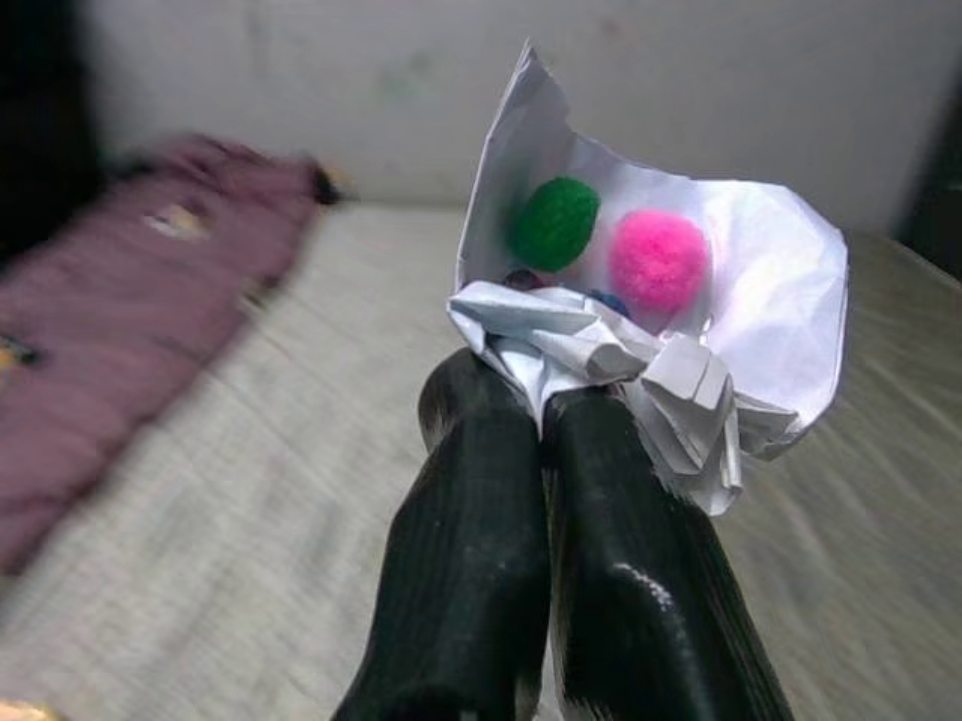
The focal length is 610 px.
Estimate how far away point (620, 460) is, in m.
0.069
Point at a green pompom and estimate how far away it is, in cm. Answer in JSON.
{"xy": [553, 221], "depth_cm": 12.2}
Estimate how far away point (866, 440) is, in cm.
75.2
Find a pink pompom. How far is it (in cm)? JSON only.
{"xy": [659, 257], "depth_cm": 13.1}
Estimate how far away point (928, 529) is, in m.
0.632
